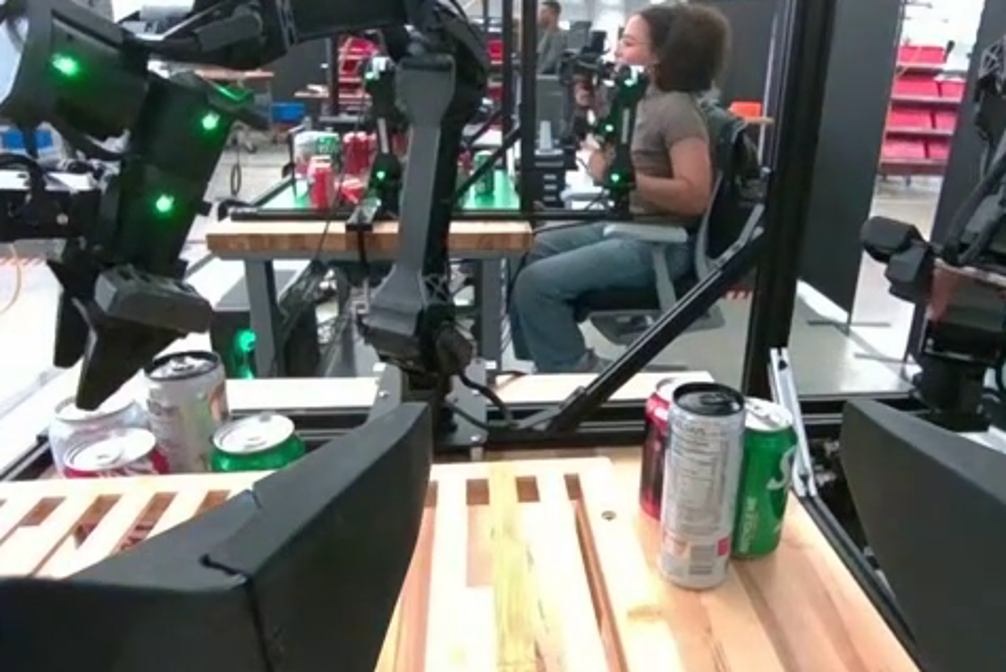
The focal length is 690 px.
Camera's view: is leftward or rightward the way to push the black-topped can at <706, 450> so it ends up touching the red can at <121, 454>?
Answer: Leftward
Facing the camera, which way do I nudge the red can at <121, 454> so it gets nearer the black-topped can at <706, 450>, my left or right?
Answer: Left
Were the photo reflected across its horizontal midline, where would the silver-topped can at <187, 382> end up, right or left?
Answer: Left
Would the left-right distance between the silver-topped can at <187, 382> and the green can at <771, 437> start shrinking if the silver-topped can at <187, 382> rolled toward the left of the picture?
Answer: No
